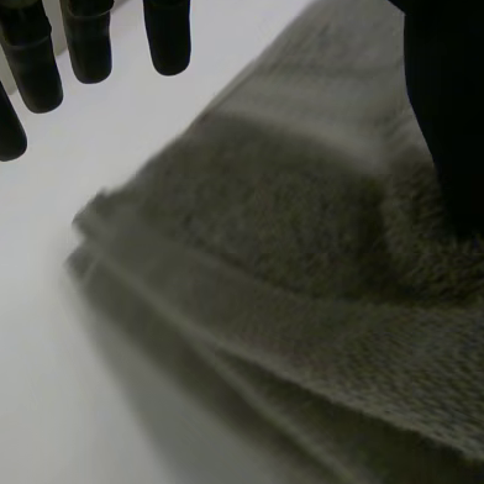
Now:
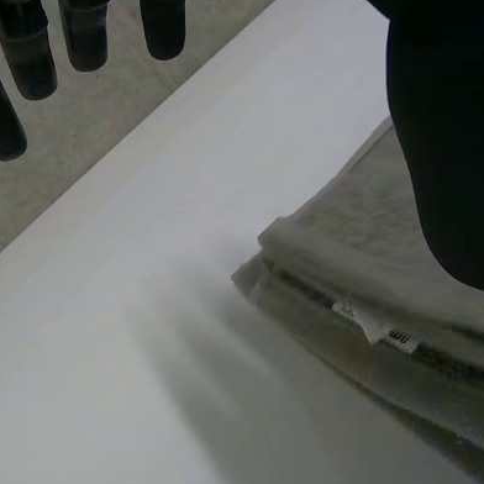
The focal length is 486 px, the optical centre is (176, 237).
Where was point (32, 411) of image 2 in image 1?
out of view
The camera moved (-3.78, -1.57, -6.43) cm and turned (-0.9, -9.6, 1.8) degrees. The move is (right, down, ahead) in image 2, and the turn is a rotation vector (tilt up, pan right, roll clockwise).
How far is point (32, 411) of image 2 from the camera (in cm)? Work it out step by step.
In image 1: out of view, so can't triangulate
Depth ≈ 33.8 cm
